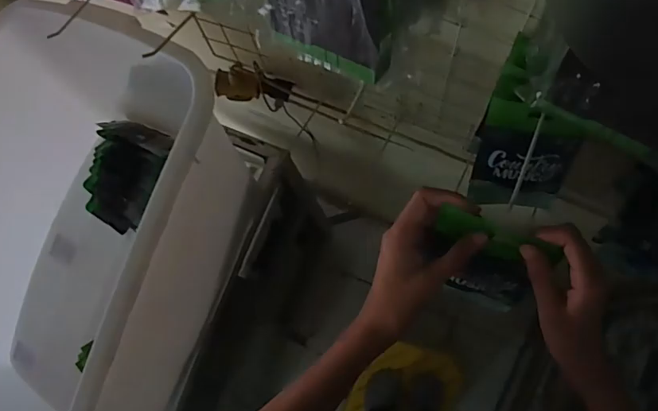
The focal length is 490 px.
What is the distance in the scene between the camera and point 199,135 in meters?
0.527

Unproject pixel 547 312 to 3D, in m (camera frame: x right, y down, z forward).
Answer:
(0.159, 0.081, 0.329)

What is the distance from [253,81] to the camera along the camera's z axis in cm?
86.8

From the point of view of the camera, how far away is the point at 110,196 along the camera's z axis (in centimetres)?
87.1

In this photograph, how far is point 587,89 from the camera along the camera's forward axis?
0.931 ft

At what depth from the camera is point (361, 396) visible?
4.062ft

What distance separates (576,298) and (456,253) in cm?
9.6

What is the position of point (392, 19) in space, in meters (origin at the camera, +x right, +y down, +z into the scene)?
(0.037, -0.112, 0.279)

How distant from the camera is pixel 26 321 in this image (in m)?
0.892

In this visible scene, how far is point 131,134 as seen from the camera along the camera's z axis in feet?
2.970

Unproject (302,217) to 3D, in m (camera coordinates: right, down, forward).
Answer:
(-0.066, 0.030, 1.226)

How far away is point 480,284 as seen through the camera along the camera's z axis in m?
0.409

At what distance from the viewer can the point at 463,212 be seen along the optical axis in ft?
1.112
